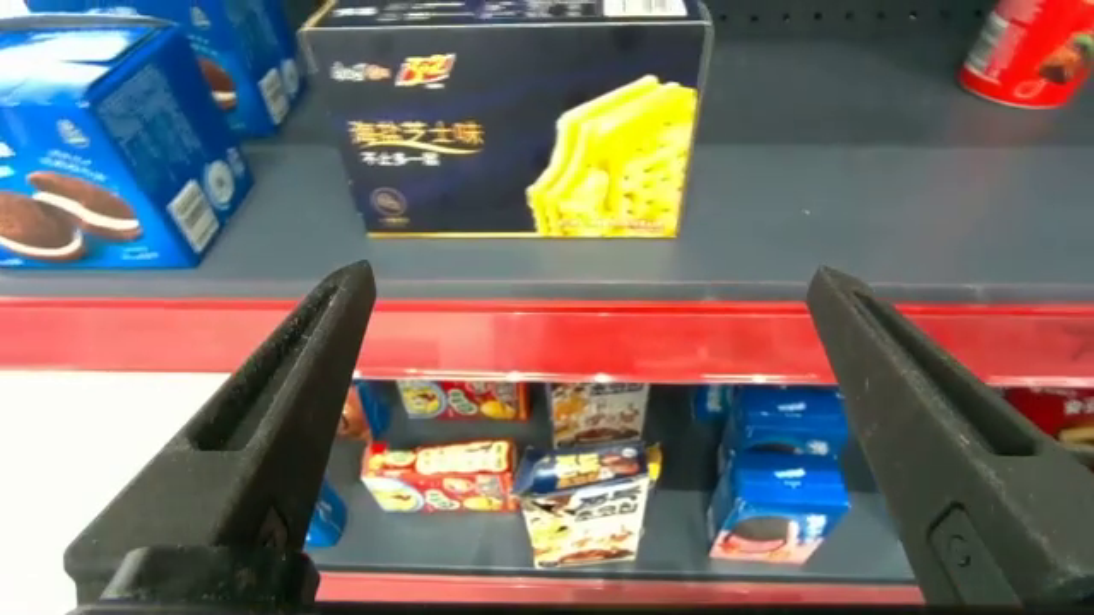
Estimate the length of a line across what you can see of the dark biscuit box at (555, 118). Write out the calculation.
Actual span ≈ 15.7 cm
Opposite edges: (334, 118), (696, 118)
Span in pixels = 696 - 334 = 362 px
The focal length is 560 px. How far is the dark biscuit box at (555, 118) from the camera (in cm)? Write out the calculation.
Depth = focal length * actual span / span in pixels = 560 * 15.7 / 362 = 24.3 cm
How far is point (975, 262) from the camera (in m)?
0.262
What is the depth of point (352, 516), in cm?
59.6
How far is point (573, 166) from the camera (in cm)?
25.4
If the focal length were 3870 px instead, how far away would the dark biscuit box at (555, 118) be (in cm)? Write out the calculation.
Depth = focal length * actual span / span in pixels = 3870 * 15.7 / 362 = 167.8 cm
